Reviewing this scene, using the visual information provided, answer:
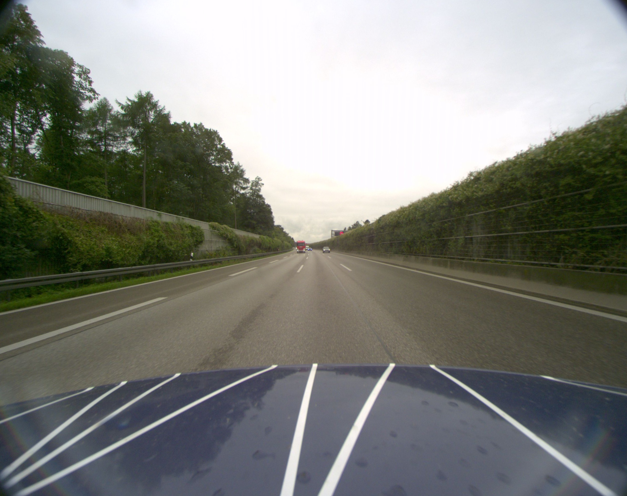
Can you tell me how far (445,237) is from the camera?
503 inches

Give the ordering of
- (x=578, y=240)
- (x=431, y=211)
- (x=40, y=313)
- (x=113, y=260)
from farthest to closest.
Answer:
(x=431, y=211) → (x=113, y=260) → (x=40, y=313) → (x=578, y=240)

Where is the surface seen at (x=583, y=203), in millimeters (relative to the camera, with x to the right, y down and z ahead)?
(7138, -1183, 5945)

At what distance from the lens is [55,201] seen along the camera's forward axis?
33.3 ft

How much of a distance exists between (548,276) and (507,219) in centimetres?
331

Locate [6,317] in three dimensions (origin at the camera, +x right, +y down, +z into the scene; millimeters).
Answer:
(-8551, 1932, 6454)

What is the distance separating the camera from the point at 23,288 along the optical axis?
7.31 m

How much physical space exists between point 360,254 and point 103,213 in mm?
27688

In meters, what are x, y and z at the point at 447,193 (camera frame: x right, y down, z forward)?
(7.02, -2.85, 11.87)

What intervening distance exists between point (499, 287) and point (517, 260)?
4.83ft

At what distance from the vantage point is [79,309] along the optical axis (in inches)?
278

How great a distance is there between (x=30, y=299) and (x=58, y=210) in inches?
152

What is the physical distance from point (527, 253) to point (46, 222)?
17.7m

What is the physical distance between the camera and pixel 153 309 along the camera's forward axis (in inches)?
266

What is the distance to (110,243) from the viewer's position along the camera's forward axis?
11.6 m

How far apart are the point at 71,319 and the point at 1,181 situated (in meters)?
5.40

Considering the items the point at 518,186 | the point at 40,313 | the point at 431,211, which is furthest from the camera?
the point at 431,211

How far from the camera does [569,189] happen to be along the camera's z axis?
6511 mm

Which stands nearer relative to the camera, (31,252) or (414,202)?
(31,252)

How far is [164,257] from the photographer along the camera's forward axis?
16006mm

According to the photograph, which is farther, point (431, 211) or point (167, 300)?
point (431, 211)

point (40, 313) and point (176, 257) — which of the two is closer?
point (40, 313)

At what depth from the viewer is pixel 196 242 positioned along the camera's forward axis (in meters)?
19.9
